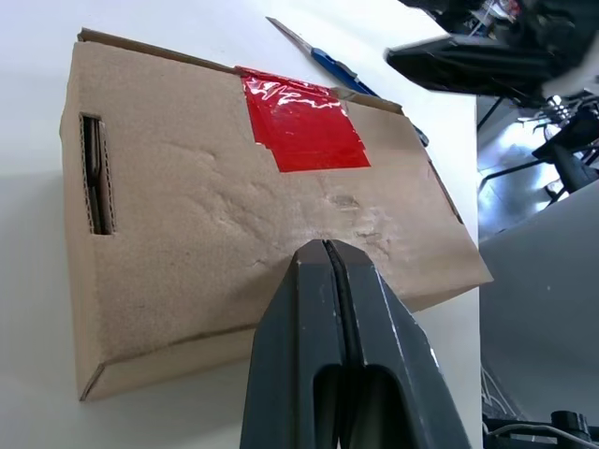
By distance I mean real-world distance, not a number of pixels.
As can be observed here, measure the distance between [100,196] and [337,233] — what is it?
0.217 feet

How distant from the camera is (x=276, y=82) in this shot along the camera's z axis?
0.467 ft

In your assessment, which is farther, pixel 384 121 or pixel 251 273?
pixel 384 121

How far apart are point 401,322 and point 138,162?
75 mm

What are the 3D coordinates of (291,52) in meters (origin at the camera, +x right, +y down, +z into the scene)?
(-0.006, -0.142, 0.302)

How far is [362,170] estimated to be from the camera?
140 millimetres

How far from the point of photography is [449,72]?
0.183 m

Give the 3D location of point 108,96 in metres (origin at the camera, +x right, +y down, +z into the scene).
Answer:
(-0.053, -0.036, 0.101)

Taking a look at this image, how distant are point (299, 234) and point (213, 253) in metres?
0.027

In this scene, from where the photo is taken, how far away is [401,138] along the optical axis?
16.9 centimetres

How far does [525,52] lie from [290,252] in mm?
162

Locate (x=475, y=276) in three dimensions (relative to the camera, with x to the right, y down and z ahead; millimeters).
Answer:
(70, 20, 144)

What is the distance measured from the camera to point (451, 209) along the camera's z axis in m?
0.161

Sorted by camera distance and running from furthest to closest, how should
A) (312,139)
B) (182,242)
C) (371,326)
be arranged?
1. (312,139)
2. (182,242)
3. (371,326)

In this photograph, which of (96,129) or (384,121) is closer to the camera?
(96,129)

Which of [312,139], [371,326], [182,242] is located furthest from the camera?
[312,139]

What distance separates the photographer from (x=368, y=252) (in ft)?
0.385

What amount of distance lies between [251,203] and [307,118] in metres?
0.051

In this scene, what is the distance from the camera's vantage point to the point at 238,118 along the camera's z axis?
121mm

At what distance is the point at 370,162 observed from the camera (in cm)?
14.6

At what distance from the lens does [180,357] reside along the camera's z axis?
8.8 centimetres

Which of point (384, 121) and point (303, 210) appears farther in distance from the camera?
point (384, 121)

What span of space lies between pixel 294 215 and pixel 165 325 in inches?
1.95
